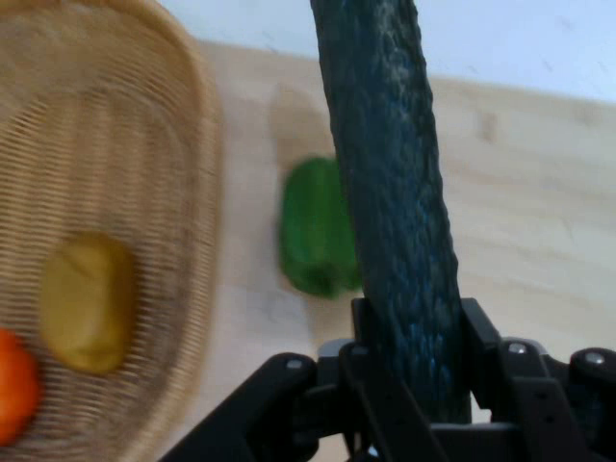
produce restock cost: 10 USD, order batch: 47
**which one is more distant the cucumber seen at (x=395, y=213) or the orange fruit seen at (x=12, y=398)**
The orange fruit

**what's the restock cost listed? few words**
10 USD

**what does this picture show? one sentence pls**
A robot gripper is holding a long dark green vegetable above a wooden surface, next to a wicker basket of produce.

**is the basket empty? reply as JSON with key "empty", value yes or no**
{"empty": "no"}

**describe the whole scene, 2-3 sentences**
A black gripper holds a long dark green cucumber-like vegetable over a light wooden surface. A green pepper lies on the wood behind it. On the left, a woven basket holds a yellow-brown potato-like item and a round orange-red fruit or vegetable.

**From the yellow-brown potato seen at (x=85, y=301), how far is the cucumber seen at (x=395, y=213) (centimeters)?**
26.0 centimeters

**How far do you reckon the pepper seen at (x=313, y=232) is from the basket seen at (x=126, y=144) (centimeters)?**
19.0 centimeters

